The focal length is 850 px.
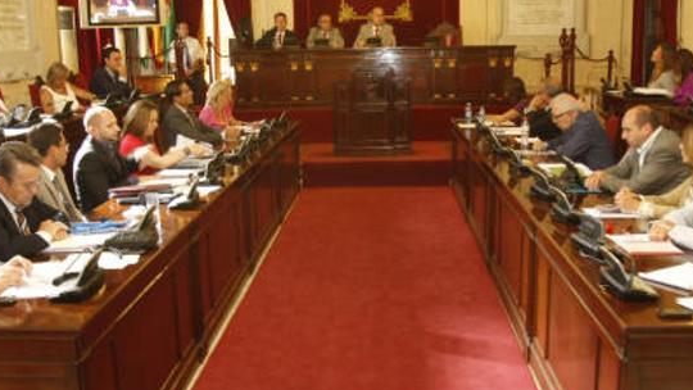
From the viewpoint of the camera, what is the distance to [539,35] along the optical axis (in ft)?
42.5

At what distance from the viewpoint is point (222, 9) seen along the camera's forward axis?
13892 millimetres

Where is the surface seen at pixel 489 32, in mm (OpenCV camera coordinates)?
(2182, -2473, 12962)

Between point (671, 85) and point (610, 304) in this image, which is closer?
point (610, 304)

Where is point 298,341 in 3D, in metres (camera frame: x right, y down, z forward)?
(-0.25, 0.78, 4.45)

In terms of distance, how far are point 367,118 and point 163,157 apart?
423cm

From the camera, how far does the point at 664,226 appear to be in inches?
139

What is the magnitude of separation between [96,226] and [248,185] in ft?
6.50

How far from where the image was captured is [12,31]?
31.6ft

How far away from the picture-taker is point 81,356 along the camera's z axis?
2545mm

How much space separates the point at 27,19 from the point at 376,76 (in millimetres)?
4180

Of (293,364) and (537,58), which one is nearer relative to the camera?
(293,364)

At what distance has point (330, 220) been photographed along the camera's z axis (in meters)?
7.34

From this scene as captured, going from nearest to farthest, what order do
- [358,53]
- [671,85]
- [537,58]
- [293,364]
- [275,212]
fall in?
[293,364] < [275,212] < [671,85] < [358,53] < [537,58]

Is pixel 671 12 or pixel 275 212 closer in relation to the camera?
pixel 275 212

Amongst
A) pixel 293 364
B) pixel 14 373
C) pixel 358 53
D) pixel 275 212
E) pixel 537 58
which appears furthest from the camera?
pixel 537 58

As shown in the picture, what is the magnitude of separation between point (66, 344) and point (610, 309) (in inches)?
65.1

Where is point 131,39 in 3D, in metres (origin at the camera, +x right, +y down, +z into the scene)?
(-3.36, -2.44, 13.28)

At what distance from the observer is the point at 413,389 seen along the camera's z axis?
384 centimetres

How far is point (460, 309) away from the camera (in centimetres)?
495

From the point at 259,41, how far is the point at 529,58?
13.7 feet

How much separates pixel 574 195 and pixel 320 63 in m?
6.71

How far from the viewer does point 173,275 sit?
366 centimetres
